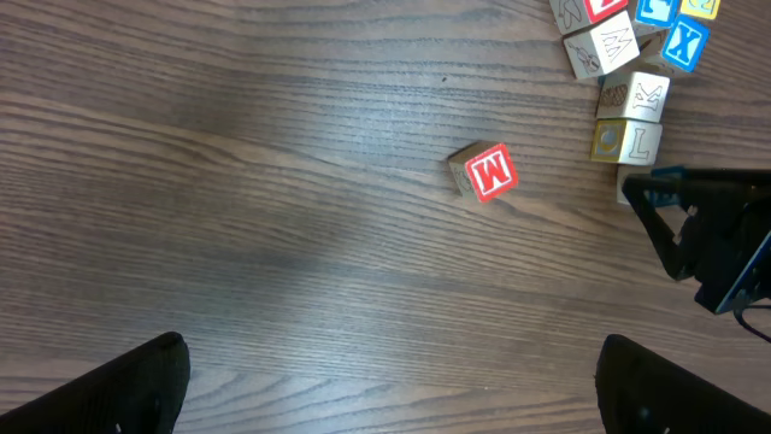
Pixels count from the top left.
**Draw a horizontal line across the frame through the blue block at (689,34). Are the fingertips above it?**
no

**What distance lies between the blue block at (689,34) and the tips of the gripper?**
0.31 m

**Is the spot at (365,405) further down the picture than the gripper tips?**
yes

